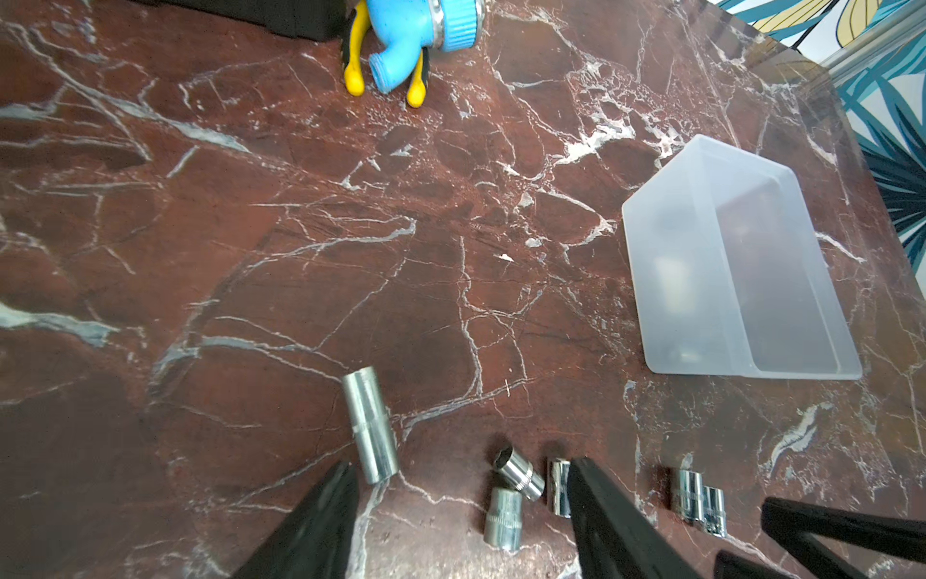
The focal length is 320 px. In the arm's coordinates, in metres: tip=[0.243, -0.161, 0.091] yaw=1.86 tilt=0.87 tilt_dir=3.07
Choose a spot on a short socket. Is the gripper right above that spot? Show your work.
Short socket: pixel (503, 517)
Where the gripper would land: (401, 443)
Error right in the image ≈ 0.049 m
Error up in the image ≈ -0.032 m
Image right, in the arm's axes = (cos(yaw), sin(yaw)) = (cos(1.86), sin(1.86)) = (-0.285, 0.958)
Image up, in the arm's axes = (-sin(yaw), cos(yaw)) = (-0.958, -0.285)
Move = error right × image right + error up × image up = 0.049 × (-0.285, 0.958) + (-0.032) × (-0.958, -0.285) = (0.017, 0.056) m
Target = tip + move = (0.243, -0.161) + (0.017, 0.056) = (0.260, -0.105) m
Length of the move = √(0.017² + 0.056²) = 0.059 m
Lined up (within 0.02 m)? 0.059 ≥ 0.02, so no
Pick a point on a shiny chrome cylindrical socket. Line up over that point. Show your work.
Shiny chrome cylindrical socket: pixel (374, 437)
Where the gripper would land: (401, 443)
Error right in the image ≈ -0.017 m
Error up in the image ≈ 0.004 m
Image right, in the arm's axes = (cos(yaw), sin(yaw)) = (cos(1.86), sin(1.86)) = (-0.285, 0.958)
Image up, in the arm's axes = (-sin(yaw), cos(yaw)) = (-0.958, -0.285)
Move = error right × image right + error up × image up = -0.017 × (-0.285, 0.958) + 0.004 × (-0.958, -0.285) = (0.001, -0.017) m
Target = tip + move = (0.243, -0.161) + (0.001, -0.017) = (0.244, -0.178) m
Length of the move = √(0.001² + (-0.017)²) = 0.017 m
Lined up before moving (within 0.02 m)? 0.017 < 0.02, so yes
